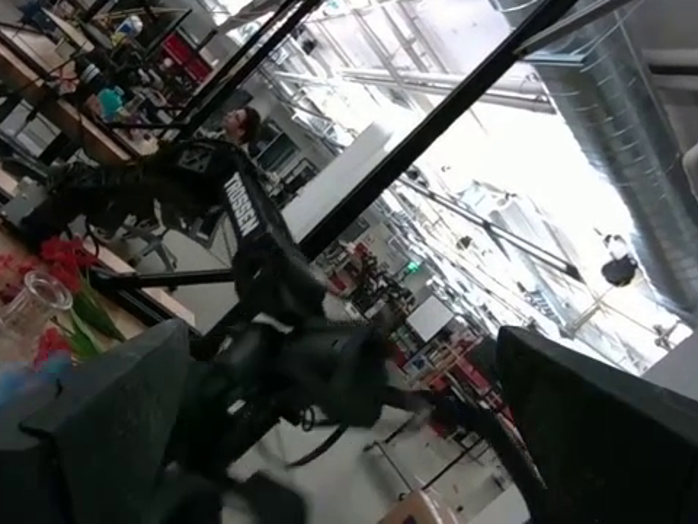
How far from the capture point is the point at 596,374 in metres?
0.084

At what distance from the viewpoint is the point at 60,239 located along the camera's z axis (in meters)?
0.727

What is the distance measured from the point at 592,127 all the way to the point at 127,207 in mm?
2465

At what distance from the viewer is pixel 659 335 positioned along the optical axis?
3.656 metres

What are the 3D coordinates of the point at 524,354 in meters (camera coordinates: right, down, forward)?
(0.035, 0.019, 0.099)

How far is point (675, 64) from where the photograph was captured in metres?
2.300

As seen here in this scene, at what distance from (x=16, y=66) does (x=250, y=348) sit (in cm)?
166.5

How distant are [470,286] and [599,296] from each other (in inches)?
42.95

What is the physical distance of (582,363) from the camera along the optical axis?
3.49 inches

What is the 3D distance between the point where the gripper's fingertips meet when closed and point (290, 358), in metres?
0.237

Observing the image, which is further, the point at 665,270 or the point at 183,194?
the point at 665,270

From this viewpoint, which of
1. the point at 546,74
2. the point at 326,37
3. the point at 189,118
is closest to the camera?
the point at 189,118

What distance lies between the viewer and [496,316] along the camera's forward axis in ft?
14.901

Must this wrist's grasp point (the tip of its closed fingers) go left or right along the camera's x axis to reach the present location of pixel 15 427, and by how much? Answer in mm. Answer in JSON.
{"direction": "left", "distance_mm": 43}

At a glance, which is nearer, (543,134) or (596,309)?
(543,134)

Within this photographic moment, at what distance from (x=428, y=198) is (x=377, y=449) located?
2.414 metres

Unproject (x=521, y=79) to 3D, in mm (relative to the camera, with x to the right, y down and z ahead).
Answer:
(1061, -1132, 3027)

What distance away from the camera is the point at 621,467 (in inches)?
2.94

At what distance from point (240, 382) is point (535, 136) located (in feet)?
11.421

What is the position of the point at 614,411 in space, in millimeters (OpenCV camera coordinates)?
(41, 23, 76)

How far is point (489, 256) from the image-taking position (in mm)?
4591

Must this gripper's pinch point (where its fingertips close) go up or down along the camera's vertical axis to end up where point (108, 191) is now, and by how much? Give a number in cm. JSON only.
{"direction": "up", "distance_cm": 12.5}

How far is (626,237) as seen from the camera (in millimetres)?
3087

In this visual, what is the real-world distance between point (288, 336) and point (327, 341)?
0.040 m

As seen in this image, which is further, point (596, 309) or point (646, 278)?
point (596, 309)

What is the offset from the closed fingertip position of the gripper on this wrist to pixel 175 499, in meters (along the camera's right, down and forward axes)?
(-0.106, 0.124, 0.165)

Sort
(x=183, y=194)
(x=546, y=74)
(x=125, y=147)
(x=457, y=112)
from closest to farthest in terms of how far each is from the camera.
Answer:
(x=183, y=194)
(x=457, y=112)
(x=125, y=147)
(x=546, y=74)
